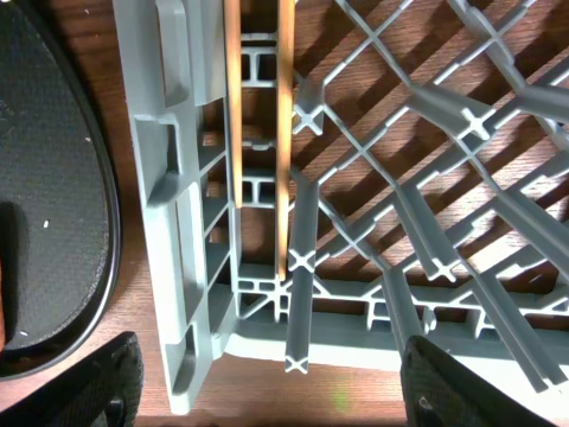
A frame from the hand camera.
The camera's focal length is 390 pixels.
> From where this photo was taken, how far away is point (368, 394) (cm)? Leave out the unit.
30.0
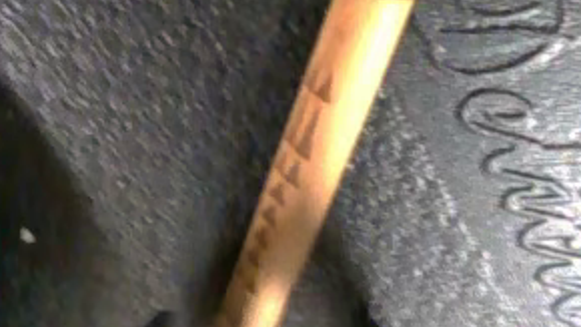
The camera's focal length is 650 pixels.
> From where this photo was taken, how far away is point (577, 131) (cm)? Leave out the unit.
8.0
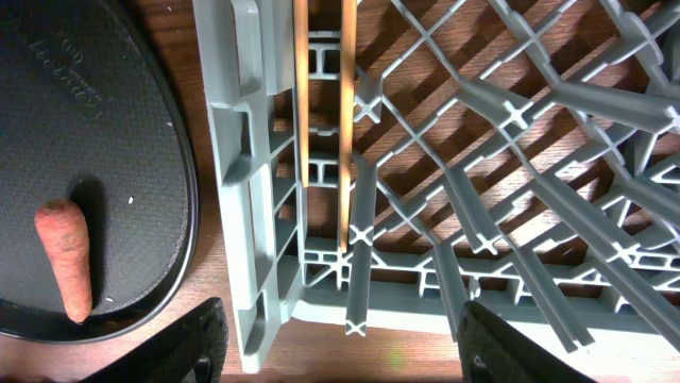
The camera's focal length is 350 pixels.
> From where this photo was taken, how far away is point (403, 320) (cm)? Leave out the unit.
24.7
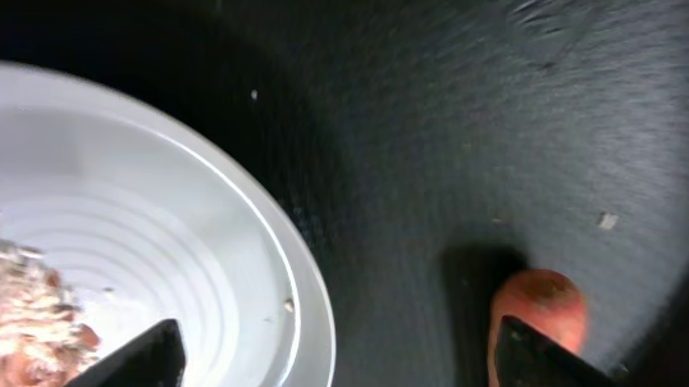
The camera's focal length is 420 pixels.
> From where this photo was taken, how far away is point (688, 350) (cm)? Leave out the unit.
17.2
